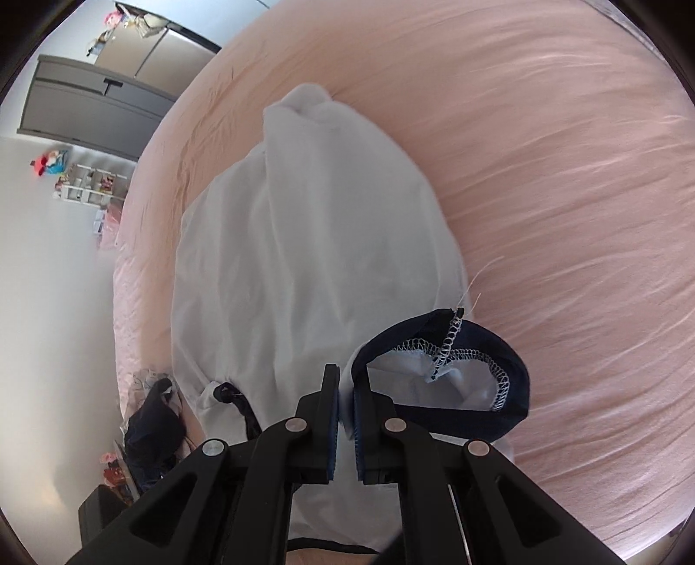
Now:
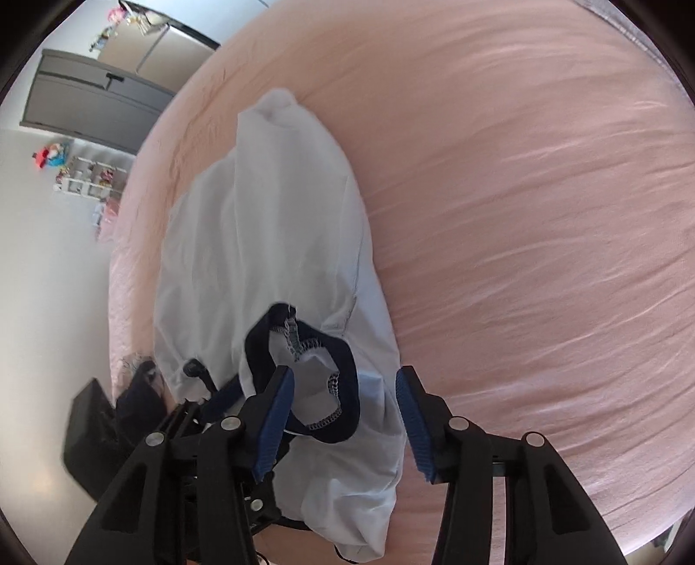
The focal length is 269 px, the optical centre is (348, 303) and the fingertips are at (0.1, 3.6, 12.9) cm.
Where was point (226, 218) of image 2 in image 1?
[257, 223]
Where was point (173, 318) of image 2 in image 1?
[195, 335]
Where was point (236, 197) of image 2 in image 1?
[271, 198]
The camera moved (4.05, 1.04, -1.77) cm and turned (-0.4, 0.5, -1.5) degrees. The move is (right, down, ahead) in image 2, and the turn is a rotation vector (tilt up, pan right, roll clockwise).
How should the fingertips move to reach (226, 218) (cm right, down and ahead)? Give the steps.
Same point in image 1: (257, 223)
Lens distortion: too large to triangulate
Depth ≈ 24.6 cm
Right of the camera ≈ -12.4 cm
Down from the camera ≈ -8.6 cm
Offset = (right, down, depth) − fingertips = (-12.4, -8.6, 24.6) − (0.1, 3.6, 12.9) = (-12.5, -12.2, 11.7) cm
Would the fingertips close on that exact spot? no
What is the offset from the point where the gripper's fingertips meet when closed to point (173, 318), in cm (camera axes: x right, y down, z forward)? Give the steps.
Same point in image 1: (195, 335)
Lens distortion: too large to triangulate
Depth ≈ 25.5 cm
Right of the camera ≈ -19.6 cm
Down from the camera ≈ 1.8 cm
Offset = (right, down, depth) − fingertips = (-19.6, 1.8, 25.5) − (0.1, 3.6, 12.9) = (-19.7, -1.8, 12.6) cm
Would the fingertips close on that exact spot? no
